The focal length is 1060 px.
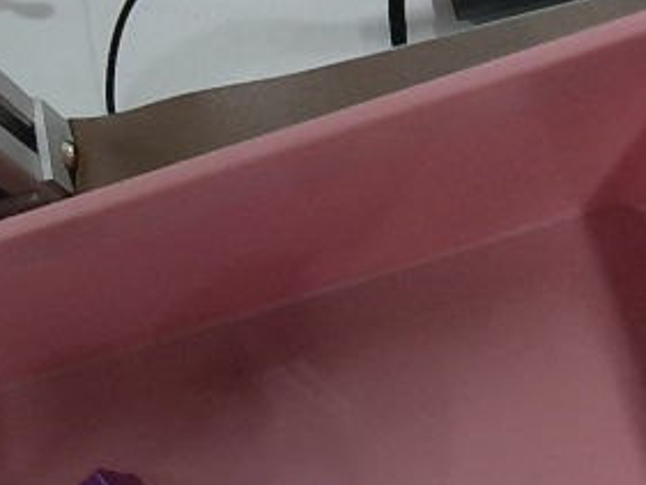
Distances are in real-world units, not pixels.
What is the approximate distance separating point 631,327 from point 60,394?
0.540ft

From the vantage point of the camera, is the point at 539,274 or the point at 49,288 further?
the point at 539,274

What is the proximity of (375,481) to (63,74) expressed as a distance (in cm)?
25.2

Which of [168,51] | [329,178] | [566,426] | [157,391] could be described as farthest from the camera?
[168,51]

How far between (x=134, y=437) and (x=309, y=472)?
5.2 centimetres

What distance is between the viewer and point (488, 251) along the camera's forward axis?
0.305 metres

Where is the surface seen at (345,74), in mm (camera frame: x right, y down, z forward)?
(7, -51, 326)

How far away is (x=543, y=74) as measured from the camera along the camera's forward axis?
21.1 cm

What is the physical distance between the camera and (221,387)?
0.307 metres

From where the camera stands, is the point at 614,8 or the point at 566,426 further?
the point at 614,8

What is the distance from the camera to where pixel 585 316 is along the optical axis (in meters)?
0.296

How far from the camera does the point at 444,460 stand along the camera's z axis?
0.292 m

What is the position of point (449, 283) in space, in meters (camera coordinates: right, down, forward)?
(0.036, 0.012, 0.304)

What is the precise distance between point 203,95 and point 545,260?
0.377ft

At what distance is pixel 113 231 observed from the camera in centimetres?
22.9

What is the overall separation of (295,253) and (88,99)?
0.215 meters

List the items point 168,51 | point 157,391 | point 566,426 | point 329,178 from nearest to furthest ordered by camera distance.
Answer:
point 329,178 → point 566,426 → point 157,391 → point 168,51

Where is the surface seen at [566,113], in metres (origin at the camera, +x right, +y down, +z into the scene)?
(0.053, -0.028, 0.233)

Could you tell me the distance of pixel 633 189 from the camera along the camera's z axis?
0.954 feet

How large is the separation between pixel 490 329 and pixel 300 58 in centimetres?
18.6

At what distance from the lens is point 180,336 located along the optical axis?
0.312 meters

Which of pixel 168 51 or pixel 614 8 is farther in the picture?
pixel 168 51

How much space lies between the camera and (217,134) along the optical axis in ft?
1.067
